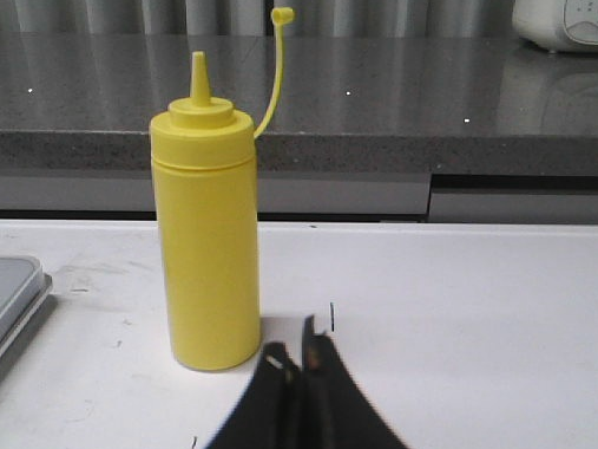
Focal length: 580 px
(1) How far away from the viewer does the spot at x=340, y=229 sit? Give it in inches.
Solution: 23.1 in
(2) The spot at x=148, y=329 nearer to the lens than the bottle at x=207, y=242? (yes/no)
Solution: No
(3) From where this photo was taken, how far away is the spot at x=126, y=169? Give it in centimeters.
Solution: 56.8 cm
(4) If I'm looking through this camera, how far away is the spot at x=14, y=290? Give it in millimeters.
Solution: 411 mm
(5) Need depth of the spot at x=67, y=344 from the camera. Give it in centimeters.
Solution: 41.6 cm
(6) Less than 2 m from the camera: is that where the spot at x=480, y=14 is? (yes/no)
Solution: Yes
